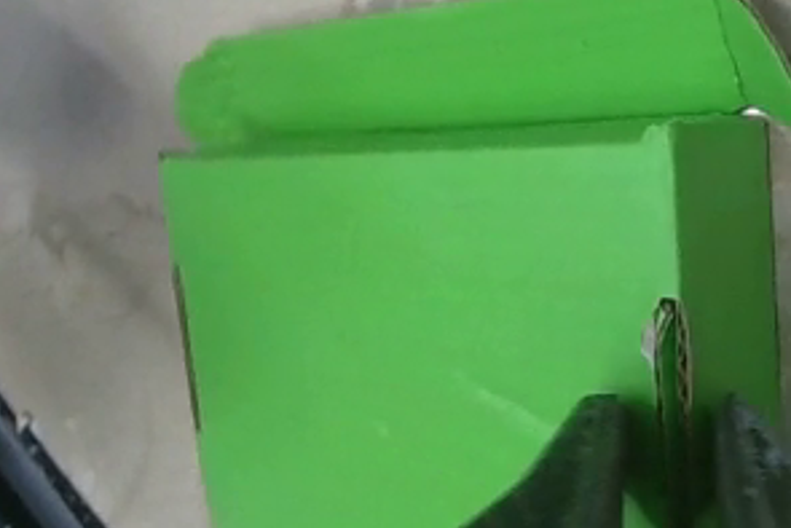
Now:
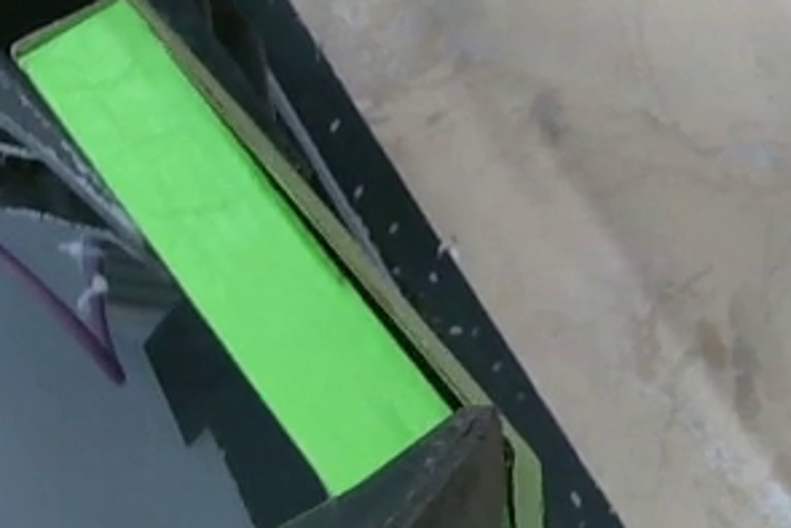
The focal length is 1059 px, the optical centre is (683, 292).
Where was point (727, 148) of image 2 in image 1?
hidden
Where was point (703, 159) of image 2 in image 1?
hidden
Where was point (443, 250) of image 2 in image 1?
[27, 429]
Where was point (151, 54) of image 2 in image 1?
out of view
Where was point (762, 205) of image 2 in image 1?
hidden
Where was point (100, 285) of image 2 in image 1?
out of view
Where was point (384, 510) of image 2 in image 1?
on the gripper
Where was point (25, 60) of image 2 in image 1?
out of view
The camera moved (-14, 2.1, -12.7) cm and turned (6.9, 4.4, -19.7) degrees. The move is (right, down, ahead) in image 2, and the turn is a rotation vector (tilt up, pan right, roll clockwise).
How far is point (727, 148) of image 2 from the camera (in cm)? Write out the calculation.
In image 1: hidden, so can't triangulate
Depth by eye ≈ 36.9 cm
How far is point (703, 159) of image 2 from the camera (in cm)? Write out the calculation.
In image 1: hidden, so can't triangulate
Depth by eye ≈ 37.3 cm
